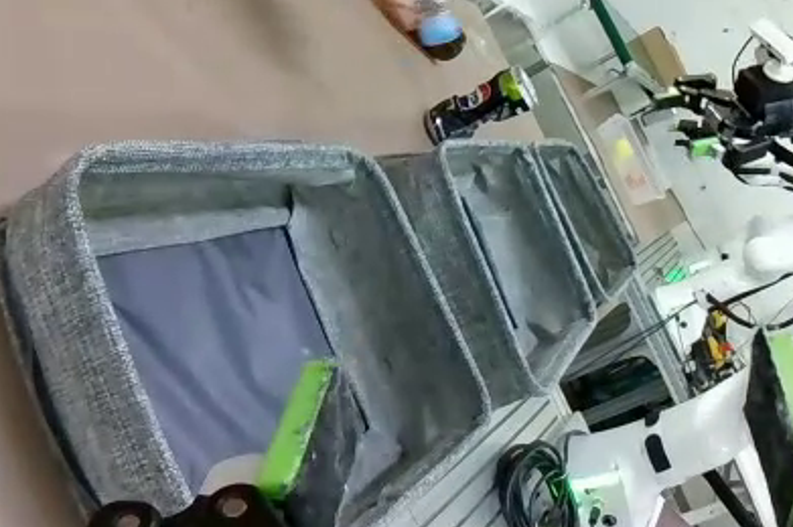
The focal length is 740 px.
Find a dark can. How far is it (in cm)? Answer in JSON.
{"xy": [503, 96], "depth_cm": 84.2}
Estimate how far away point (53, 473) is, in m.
0.298
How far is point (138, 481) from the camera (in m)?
0.264
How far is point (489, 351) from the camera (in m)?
0.552
